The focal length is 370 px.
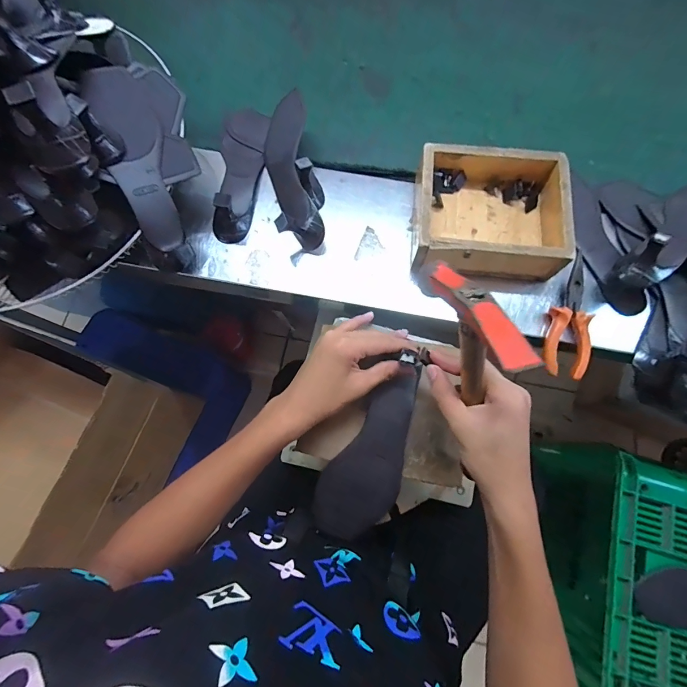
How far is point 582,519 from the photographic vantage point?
3.540 feet

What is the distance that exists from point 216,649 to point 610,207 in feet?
2.130

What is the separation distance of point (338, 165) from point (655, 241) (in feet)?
1.364

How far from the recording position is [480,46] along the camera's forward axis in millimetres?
613

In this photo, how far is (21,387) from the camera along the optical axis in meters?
0.702

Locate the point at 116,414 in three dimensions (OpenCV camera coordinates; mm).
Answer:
(-362, 114, 590)

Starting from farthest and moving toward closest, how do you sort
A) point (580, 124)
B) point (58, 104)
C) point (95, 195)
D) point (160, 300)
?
point (160, 300)
point (580, 124)
point (95, 195)
point (58, 104)

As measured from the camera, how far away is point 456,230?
48.6cm

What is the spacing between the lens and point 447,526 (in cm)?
50.4

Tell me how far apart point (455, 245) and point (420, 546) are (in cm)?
38.9

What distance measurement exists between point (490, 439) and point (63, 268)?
1.756ft

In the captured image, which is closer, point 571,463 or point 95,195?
point 95,195

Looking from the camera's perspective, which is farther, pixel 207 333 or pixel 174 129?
pixel 207 333

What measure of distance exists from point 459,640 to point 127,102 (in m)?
0.742

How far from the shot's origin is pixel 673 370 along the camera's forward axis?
0.432 meters

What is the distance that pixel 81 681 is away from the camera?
0.187 meters

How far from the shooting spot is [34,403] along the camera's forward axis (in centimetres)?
72.4

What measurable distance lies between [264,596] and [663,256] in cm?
55.1

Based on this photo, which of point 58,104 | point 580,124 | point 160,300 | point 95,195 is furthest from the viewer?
point 160,300

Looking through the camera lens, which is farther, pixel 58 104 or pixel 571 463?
pixel 571 463

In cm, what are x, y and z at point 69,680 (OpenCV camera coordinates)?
(-13.9, 17.1, 18.7)

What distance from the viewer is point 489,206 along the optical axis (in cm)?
49.9

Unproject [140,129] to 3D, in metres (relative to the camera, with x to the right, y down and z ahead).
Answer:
(-0.235, -0.248, 0.427)
